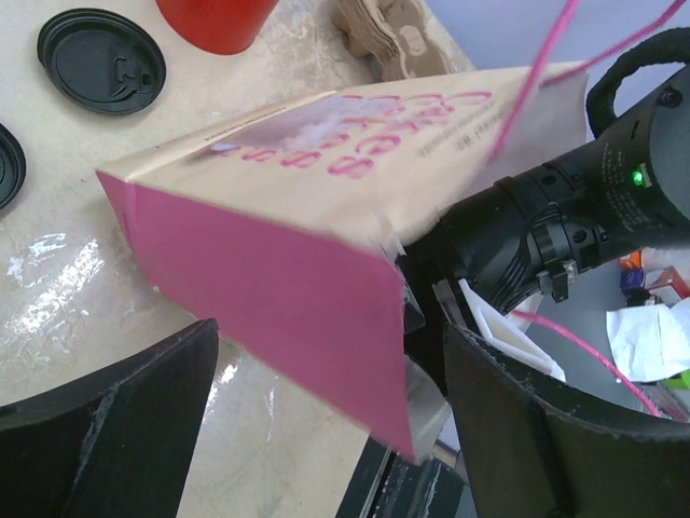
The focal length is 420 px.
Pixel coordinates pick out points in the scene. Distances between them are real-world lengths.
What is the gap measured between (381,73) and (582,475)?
1.902 ft

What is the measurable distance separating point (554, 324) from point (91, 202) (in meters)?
0.636

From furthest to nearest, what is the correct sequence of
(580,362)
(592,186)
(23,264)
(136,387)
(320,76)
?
(580,362) > (320,76) > (23,264) > (592,186) > (136,387)

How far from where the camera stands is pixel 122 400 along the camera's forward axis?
0.276ft

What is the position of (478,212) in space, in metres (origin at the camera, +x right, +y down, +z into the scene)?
(0.058, -0.023, 0.192)

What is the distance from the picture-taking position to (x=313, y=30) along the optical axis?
20.12 inches

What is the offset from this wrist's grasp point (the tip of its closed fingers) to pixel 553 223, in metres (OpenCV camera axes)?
(0.097, -0.041, 0.035)

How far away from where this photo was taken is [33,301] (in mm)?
304

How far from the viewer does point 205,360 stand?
5.25 inches

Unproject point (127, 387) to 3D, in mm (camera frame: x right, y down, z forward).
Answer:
(-47, 26, 86)

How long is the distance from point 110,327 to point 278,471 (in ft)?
0.639

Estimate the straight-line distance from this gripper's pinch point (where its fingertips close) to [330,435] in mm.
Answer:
312

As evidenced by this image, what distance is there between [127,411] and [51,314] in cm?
28.4

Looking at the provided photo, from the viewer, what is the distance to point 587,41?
0.652m

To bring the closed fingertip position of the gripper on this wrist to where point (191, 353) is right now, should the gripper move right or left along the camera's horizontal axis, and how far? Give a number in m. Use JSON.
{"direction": "left", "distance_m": 0.038}

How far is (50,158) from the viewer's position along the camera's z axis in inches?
12.85

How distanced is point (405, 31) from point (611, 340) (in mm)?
649

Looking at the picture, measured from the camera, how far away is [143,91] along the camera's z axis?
36.8 centimetres

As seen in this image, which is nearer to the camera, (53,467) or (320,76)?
(53,467)

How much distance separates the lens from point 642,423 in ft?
0.215

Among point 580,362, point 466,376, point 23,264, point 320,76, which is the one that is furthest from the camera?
point 580,362

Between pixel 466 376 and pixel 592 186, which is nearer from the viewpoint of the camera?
pixel 466 376

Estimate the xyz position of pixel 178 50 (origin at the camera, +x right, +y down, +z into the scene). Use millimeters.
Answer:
(-169, -207, 406)

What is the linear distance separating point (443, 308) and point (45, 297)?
0.297 meters

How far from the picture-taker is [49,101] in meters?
0.333

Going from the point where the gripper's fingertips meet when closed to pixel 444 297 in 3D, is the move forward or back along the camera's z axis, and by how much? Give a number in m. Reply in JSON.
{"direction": "forward", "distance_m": 0.028}

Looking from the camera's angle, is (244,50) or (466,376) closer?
(466,376)
